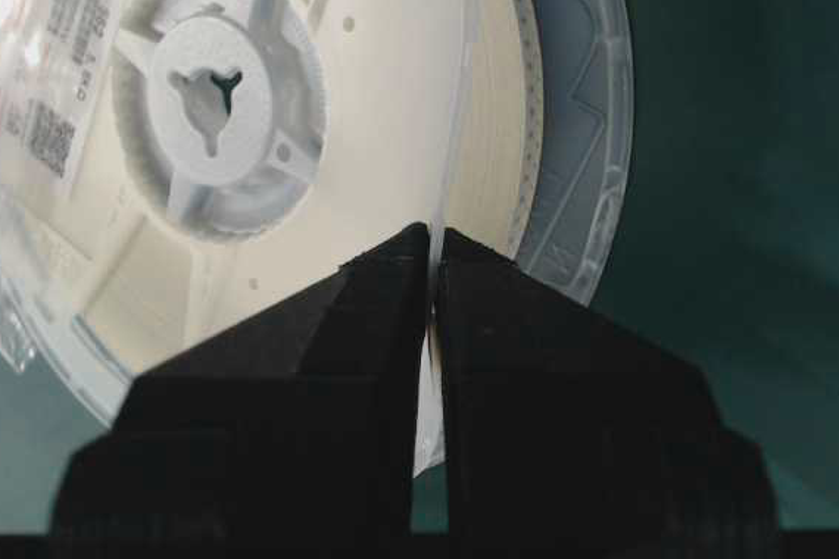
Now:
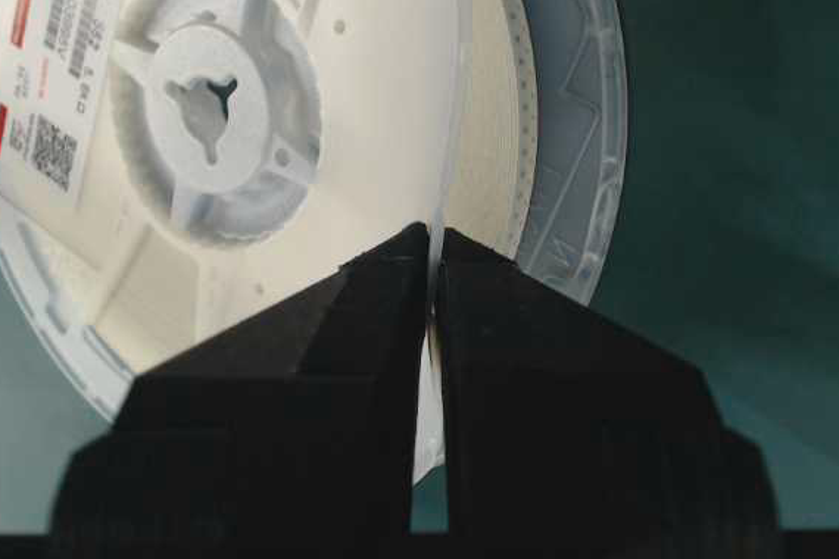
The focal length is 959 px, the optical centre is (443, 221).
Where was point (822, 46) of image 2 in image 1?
out of view
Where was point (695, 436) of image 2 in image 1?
on the gripper
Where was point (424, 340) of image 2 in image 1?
on the gripper
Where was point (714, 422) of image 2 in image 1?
on the gripper
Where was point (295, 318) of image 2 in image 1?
on the gripper
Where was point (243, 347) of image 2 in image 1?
on the gripper
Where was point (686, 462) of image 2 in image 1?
on the gripper
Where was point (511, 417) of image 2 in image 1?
on the gripper
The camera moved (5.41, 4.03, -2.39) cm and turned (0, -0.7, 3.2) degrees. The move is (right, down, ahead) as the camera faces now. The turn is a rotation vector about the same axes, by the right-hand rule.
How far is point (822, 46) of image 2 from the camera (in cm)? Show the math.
In image 1: out of view, so can't triangulate
Depth by eye ≈ 14.5 cm
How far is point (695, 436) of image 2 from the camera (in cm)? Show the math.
In image 1: it moves with the camera, so can't triangulate
Depth by eye ≈ 7.8 cm
